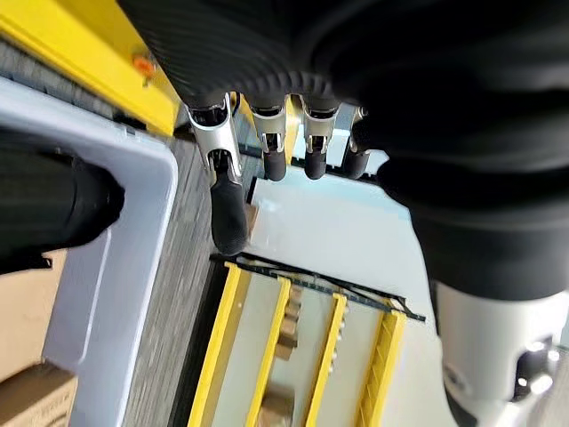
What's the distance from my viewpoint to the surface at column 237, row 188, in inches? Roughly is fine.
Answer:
The depth is 5in.
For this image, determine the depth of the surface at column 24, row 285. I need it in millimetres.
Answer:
Close to 351mm.
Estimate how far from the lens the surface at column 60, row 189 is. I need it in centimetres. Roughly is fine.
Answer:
34cm or so.
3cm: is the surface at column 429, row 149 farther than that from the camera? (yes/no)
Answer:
Yes.
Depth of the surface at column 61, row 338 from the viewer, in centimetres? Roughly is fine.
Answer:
I'd estimate 44cm.
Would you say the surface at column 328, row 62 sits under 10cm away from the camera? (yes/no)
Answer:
Yes.
